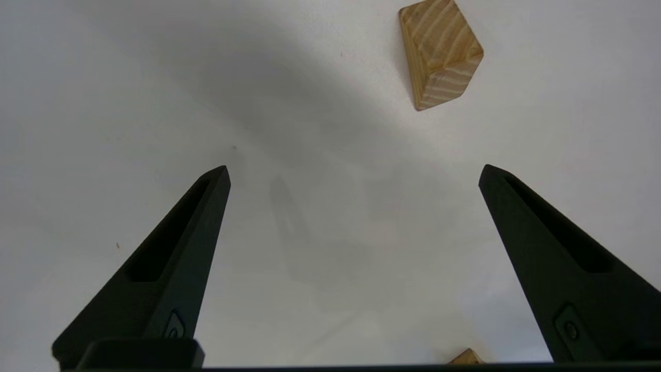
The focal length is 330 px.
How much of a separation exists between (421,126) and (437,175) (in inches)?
1.27

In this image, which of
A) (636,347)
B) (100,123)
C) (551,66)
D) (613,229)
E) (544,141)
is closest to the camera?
(636,347)

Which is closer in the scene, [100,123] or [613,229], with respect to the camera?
[100,123]

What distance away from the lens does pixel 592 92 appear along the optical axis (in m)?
0.183

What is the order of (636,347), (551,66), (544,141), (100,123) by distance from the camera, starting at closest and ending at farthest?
(636,347) → (100,123) → (551,66) → (544,141)

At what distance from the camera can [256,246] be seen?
0.191 meters

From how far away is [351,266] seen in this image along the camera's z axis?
210 millimetres

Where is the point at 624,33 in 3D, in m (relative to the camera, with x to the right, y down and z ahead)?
(0.149, -0.081, 0.171)

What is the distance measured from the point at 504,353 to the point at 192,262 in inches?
11.76

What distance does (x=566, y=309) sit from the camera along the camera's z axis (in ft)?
0.258

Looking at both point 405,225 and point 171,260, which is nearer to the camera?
point 171,260

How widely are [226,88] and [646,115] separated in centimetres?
24.0

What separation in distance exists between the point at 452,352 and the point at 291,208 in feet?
0.636

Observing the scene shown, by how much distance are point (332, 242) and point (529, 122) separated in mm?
131

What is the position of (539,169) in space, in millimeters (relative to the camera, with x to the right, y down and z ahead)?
(125, -13, 202)

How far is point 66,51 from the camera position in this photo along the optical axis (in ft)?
0.433

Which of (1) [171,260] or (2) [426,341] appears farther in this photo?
(2) [426,341]

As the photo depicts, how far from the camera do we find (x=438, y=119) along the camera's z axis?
175 mm

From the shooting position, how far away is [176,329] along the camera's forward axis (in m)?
0.076

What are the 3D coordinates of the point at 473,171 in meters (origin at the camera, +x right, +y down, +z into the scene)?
(0.080, -0.011, 0.194)

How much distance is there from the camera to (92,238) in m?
0.170

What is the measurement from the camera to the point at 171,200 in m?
0.169

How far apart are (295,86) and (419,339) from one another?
0.690 feet
